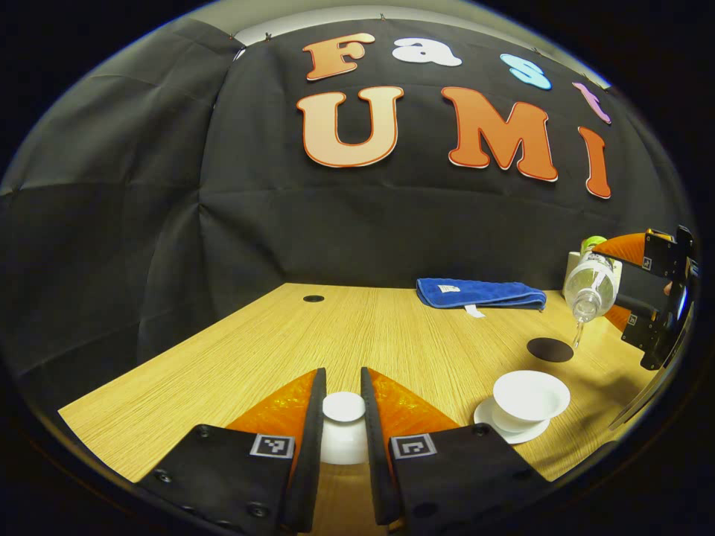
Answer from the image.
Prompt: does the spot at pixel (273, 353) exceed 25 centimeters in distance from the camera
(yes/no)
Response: Yes.

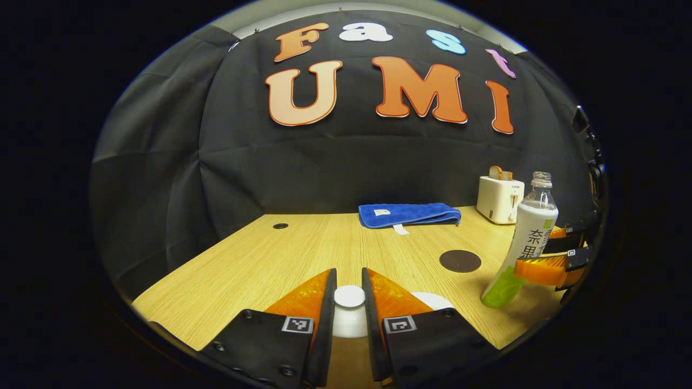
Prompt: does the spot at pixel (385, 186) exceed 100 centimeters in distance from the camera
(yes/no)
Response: No.

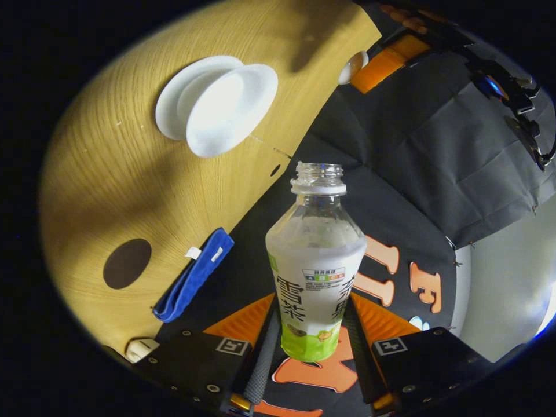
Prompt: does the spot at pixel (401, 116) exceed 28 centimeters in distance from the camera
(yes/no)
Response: Yes.

